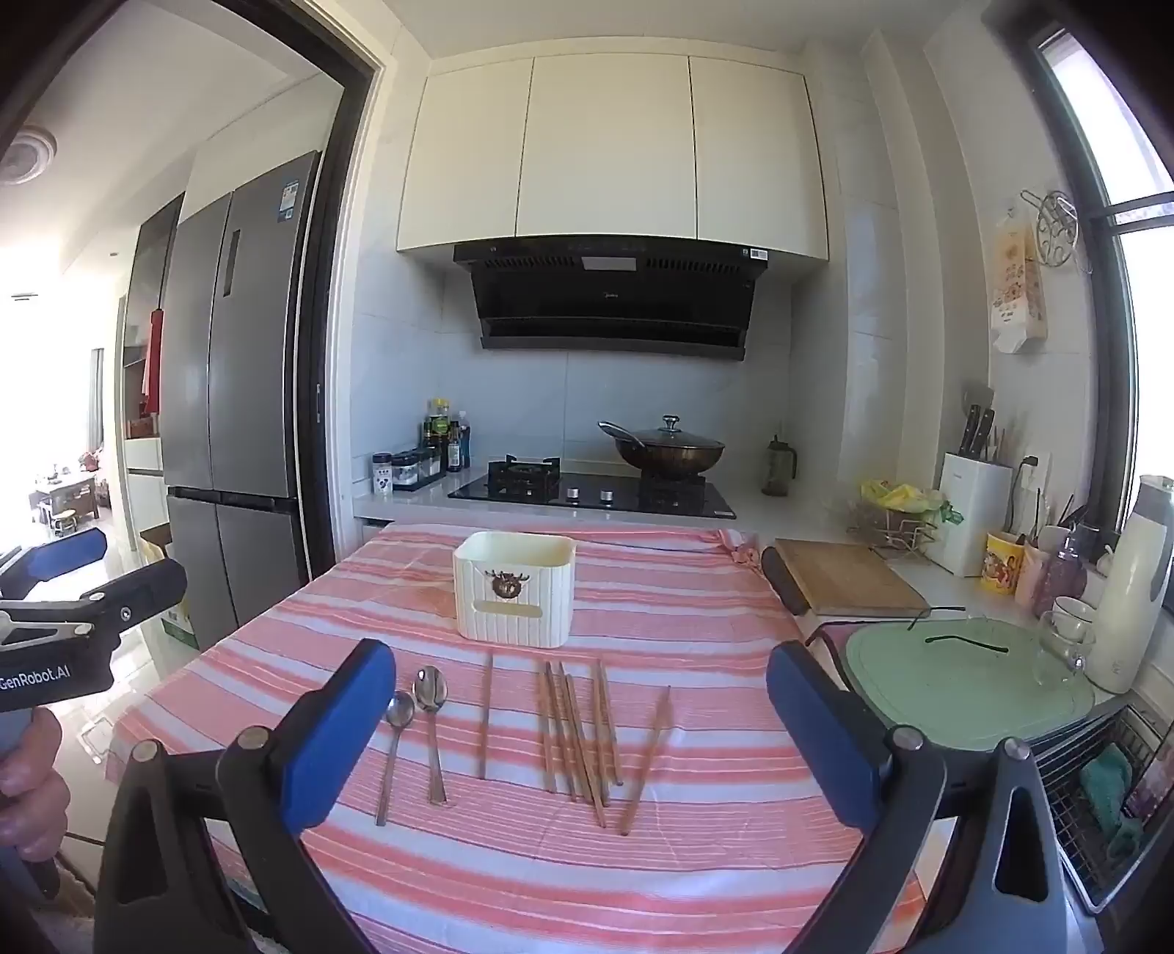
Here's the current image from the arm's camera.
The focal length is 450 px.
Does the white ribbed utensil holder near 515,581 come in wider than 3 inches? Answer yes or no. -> yes
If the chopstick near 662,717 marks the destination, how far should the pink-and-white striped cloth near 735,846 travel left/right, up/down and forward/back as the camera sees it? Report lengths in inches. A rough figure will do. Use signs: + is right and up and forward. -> (-1, +2, +7)
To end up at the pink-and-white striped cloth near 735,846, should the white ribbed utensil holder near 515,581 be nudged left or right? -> right
